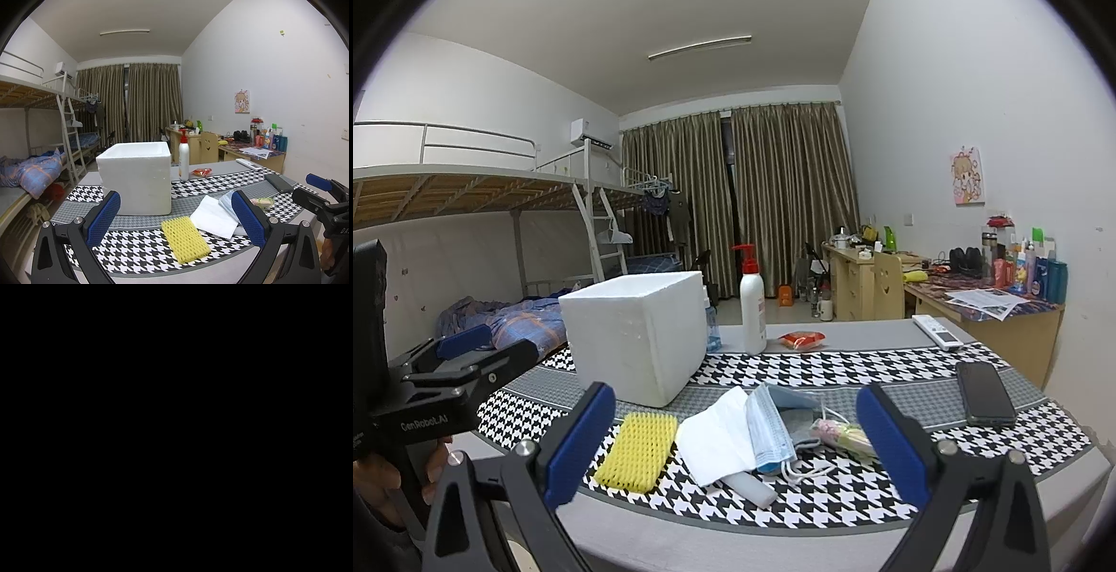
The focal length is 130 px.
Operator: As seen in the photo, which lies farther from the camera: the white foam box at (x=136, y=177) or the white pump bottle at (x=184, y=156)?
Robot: The white pump bottle
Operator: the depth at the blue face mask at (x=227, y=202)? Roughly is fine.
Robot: About 12 inches
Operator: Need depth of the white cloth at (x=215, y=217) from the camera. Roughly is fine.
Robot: About 11 inches
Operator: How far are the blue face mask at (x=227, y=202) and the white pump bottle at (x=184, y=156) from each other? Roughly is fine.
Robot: About 10 inches
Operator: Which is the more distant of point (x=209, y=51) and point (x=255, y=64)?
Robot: Point (x=209, y=51)
